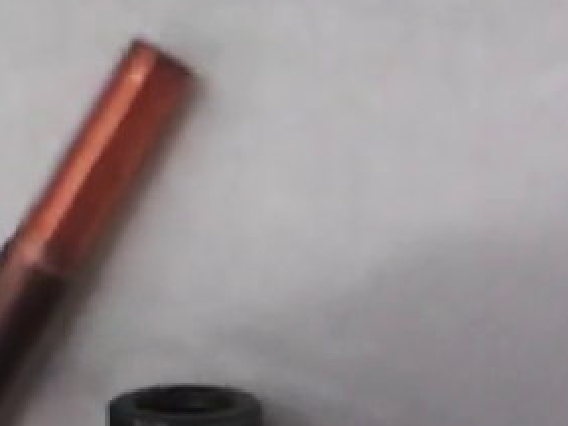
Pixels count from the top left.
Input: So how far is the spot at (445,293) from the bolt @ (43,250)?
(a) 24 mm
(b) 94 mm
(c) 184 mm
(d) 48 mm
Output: (d)
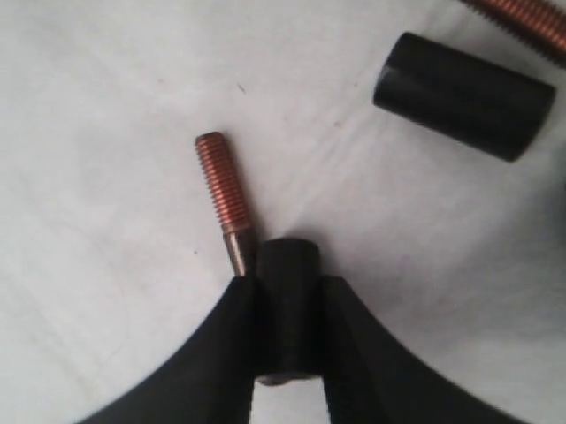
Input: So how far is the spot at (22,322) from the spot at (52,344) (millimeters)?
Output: 14 mm.
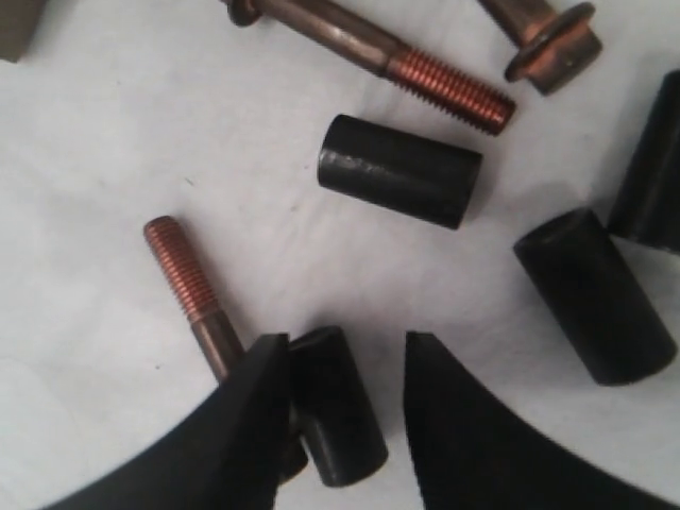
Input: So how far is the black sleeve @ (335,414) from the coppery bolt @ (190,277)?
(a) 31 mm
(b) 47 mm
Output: (b)
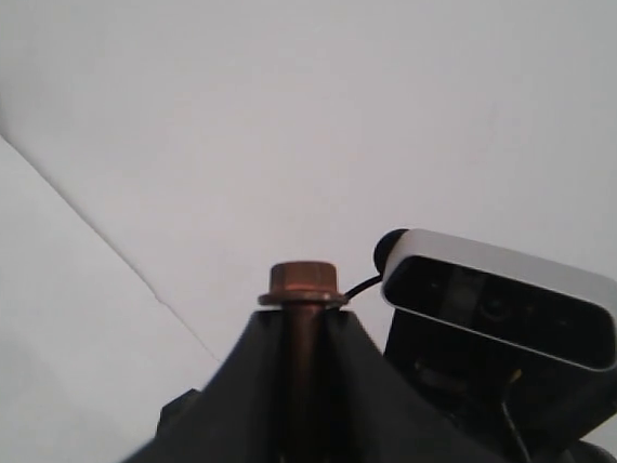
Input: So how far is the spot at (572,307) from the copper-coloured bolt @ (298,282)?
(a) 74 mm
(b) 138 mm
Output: (a)
